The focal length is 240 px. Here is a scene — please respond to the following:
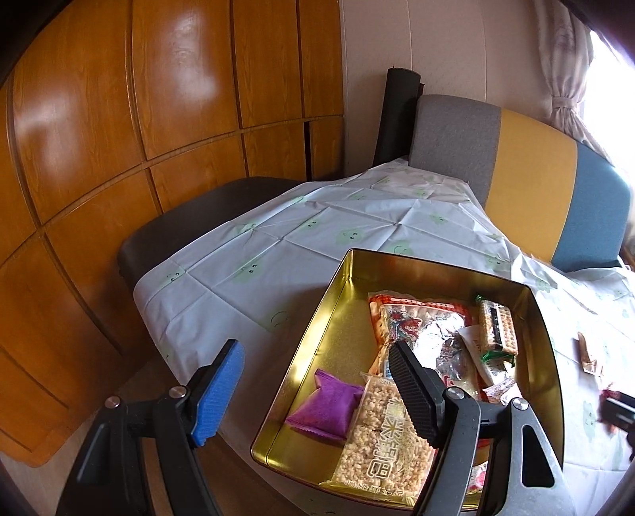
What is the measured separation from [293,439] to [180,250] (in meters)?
0.422

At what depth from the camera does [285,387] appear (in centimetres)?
18.8

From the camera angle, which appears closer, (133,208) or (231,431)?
(231,431)

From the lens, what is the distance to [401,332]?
0.823ft

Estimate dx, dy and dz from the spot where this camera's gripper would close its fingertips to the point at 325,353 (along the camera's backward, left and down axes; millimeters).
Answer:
(-130, -12, 50)

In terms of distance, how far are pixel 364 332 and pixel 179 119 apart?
0.796 m

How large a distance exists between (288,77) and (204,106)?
44.6 centimetres

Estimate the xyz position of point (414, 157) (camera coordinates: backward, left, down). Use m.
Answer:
(-0.909, -0.433, -0.520)

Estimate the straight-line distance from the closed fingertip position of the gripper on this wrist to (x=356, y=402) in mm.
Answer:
101

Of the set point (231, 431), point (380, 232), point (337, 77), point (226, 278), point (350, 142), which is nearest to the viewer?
point (231, 431)

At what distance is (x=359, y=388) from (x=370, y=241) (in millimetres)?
285

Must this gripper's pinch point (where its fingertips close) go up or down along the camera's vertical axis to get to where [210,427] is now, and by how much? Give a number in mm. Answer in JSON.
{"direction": "down", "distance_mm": 18}

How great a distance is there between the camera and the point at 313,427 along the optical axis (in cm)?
18.1

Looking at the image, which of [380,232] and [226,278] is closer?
[226,278]

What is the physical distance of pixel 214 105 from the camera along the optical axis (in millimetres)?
634

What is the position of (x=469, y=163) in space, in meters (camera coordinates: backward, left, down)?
(-0.764, -0.621, -0.458)

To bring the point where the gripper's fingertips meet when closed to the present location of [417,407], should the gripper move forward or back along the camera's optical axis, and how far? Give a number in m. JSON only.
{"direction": "back", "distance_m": 0.055}

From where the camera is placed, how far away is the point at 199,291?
34.9 cm

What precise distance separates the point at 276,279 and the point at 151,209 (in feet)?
1.862

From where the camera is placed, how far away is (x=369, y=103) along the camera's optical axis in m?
1.114

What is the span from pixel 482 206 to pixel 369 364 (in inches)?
35.70

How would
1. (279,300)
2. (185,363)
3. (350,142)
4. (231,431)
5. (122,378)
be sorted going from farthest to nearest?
1. (350,142)
2. (122,378)
3. (279,300)
4. (185,363)
5. (231,431)

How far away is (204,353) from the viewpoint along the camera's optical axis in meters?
0.265

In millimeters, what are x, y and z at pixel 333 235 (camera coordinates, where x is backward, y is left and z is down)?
(-451, -34, -78)

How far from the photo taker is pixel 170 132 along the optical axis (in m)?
0.560

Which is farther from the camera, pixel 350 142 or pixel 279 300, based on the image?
pixel 350 142

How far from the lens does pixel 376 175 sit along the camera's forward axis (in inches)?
29.29
